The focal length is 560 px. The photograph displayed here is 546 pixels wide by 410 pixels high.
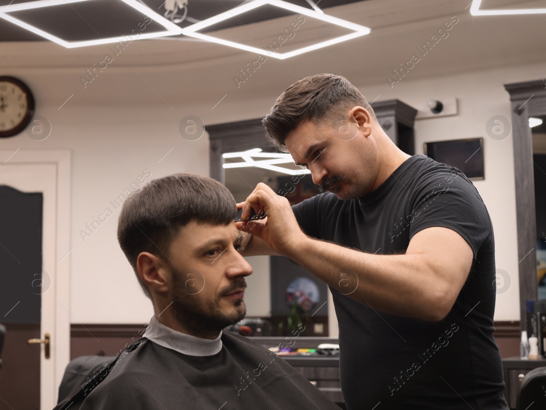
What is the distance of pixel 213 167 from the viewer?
13.9 feet

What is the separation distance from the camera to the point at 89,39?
4.45 metres

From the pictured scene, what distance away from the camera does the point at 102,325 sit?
4559 millimetres

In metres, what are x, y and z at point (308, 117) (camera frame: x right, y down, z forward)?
(0.10, -0.25, 1.61)

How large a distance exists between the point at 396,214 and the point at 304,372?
2.18 m

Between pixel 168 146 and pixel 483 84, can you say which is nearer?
pixel 483 84

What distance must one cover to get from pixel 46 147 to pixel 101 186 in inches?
23.3

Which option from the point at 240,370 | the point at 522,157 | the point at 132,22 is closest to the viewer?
the point at 240,370

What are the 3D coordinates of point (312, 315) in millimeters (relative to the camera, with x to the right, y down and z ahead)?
(282, 778, 3926)

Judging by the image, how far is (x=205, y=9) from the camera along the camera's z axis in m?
3.78

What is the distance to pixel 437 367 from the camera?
1360 mm

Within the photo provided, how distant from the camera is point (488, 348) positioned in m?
1.39

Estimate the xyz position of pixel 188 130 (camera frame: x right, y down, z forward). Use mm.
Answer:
(-698, -615, 4612)

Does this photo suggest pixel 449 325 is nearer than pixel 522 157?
Yes

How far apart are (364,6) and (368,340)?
285cm

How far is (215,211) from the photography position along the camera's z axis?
1521 millimetres

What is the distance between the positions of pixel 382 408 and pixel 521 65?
2.96 metres

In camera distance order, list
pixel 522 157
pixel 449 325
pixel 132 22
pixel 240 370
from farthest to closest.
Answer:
pixel 132 22 > pixel 522 157 > pixel 240 370 > pixel 449 325

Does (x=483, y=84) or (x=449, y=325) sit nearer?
(x=449, y=325)

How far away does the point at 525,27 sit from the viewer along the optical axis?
3538 millimetres

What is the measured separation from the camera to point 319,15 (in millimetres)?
3149

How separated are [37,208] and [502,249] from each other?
3642 mm

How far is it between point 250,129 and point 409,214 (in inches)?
110
